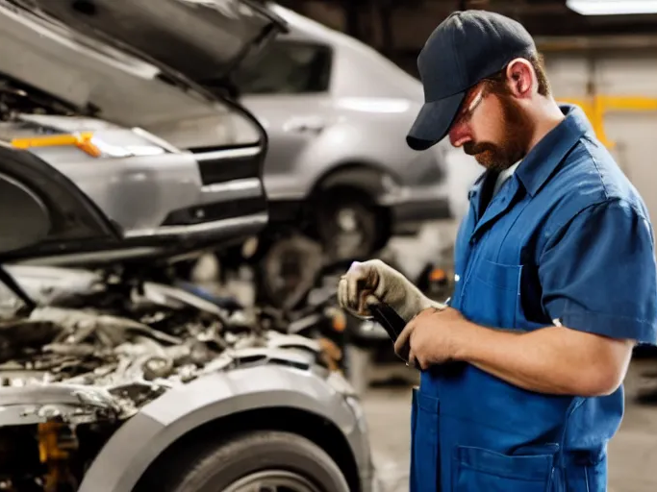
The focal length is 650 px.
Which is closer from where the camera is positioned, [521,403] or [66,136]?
[521,403]

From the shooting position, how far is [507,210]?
3.95 feet

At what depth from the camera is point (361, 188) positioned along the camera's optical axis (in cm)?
263

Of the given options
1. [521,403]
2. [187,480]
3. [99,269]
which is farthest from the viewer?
[99,269]

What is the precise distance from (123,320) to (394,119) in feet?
4.04

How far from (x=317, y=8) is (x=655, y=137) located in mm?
1621

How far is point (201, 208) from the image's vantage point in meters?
2.19

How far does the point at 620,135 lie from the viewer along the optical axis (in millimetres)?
2929

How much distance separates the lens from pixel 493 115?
3.85ft

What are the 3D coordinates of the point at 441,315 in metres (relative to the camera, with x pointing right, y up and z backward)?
(0.21, -0.13, -1.22)

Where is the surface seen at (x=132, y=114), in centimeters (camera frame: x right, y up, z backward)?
(-62, 42, -208)

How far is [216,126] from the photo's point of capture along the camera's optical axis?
2240 millimetres

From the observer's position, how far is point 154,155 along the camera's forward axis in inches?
82.5

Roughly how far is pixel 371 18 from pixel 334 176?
2.10 ft

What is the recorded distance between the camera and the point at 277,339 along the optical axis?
7.31 feet

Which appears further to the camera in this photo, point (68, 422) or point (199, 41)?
point (199, 41)

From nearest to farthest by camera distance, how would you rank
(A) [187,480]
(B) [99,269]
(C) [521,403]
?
(C) [521,403] < (A) [187,480] < (B) [99,269]

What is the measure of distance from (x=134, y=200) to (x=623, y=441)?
250 centimetres

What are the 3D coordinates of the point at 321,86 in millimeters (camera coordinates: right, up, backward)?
(-25, 598, -2455)

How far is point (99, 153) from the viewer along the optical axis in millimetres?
2019

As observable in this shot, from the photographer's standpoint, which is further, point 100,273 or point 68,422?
point 100,273

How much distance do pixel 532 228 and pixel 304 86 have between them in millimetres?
1498

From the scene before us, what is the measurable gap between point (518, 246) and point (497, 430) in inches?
13.7
